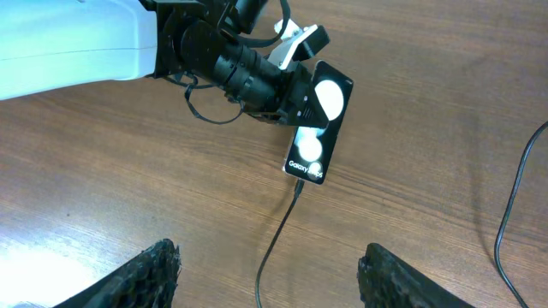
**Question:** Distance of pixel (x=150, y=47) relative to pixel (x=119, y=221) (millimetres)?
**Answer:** 321 mm

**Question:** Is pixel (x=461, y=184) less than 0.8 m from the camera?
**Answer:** Yes

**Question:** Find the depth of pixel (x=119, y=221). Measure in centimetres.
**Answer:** 42.1 cm

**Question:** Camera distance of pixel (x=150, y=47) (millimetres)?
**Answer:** 199 mm

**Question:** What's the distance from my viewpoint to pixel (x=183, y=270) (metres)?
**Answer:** 0.389 m

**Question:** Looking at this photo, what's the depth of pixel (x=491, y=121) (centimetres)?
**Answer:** 40.9 cm

